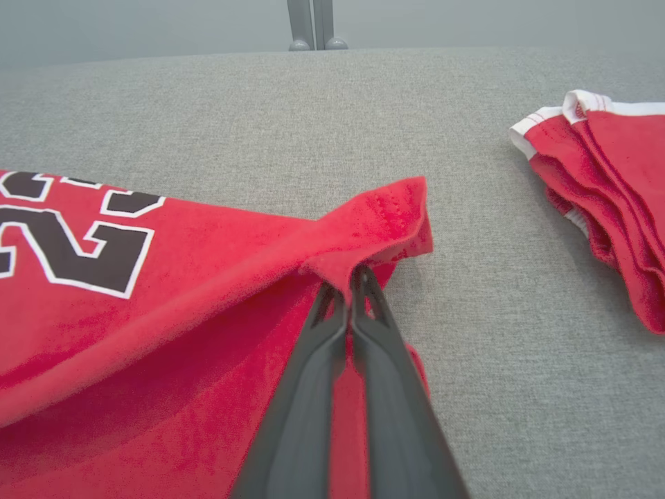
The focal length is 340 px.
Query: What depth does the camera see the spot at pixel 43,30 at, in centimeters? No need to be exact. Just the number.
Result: 59
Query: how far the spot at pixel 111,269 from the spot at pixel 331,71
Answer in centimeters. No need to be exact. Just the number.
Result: 25
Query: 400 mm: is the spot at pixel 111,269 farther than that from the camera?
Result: No
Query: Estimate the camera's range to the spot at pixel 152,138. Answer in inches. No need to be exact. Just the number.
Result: 10
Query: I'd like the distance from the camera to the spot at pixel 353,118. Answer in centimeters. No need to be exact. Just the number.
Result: 27
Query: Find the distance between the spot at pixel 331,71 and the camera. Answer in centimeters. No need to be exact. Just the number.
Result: 31
